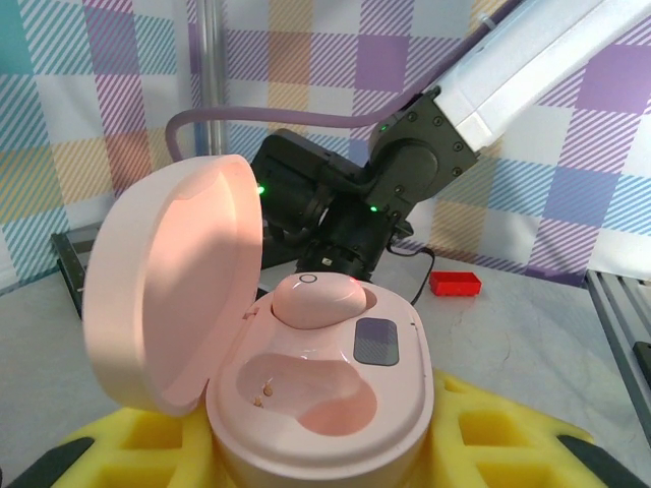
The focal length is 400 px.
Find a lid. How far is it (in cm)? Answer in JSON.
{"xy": [170, 287], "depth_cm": 7.3}
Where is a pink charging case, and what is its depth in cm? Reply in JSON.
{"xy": [327, 406], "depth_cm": 6.6}
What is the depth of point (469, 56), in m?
0.26
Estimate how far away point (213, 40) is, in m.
0.76
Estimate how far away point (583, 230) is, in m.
0.65
